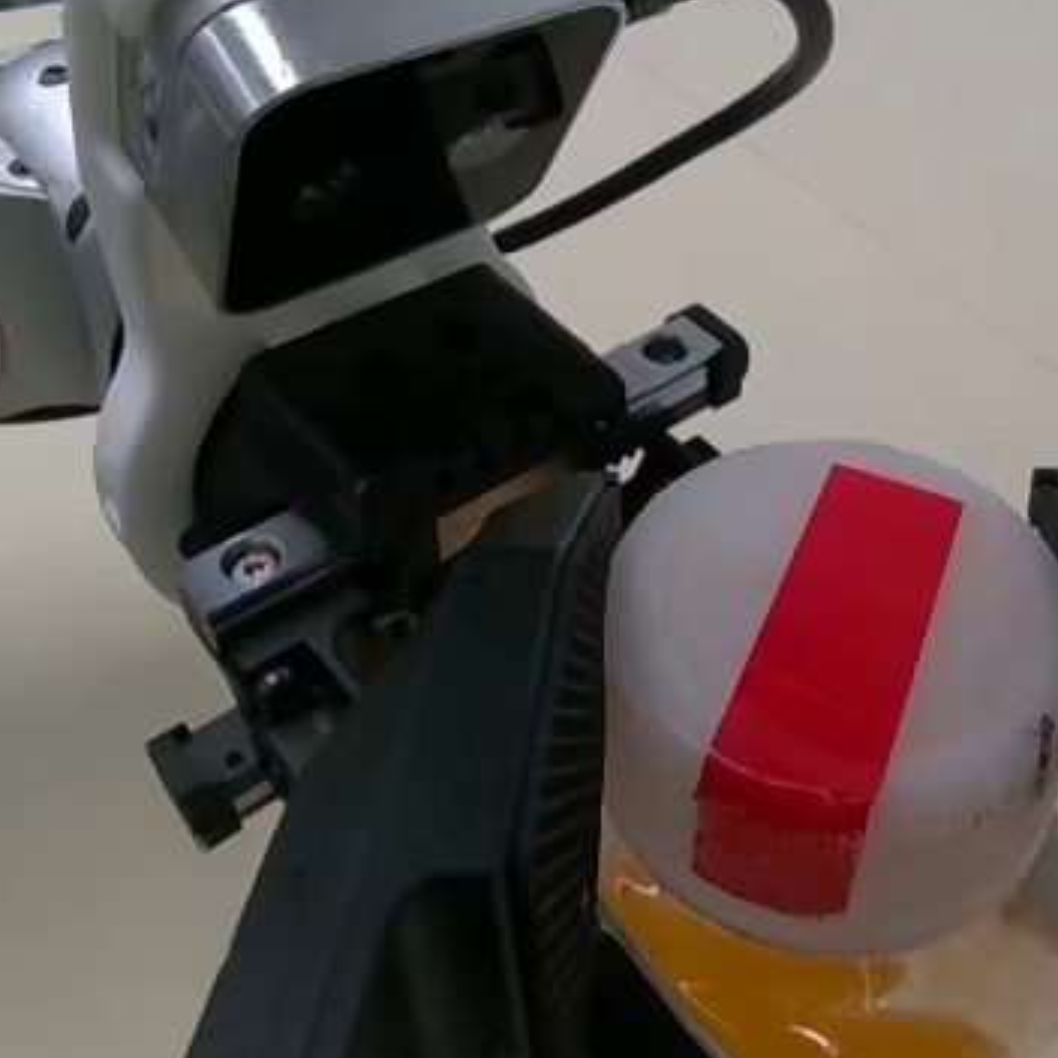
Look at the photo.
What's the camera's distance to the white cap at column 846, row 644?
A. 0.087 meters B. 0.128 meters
A
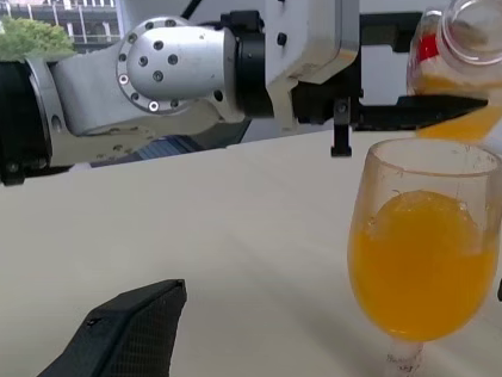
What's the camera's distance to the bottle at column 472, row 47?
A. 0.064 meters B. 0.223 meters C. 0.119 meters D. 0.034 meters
B
